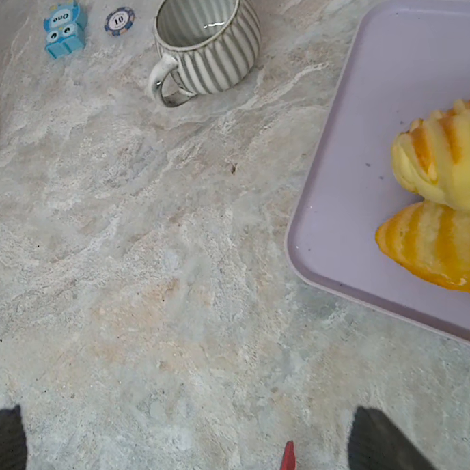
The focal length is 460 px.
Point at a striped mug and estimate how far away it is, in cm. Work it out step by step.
Position in the image: (204, 57)
Edges: (155, 35), (259, 46)
Apparent size = sqrt((259 - 155)^2 + (46 - 35)^2) = 105 px
Real size: about 9.8 cm
Distance from the camera = focal length * real size / apparent size = 460 * 9.8 / 105 = 42.9 cm
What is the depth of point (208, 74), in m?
0.43
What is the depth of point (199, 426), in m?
0.35
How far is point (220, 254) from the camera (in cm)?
40.4
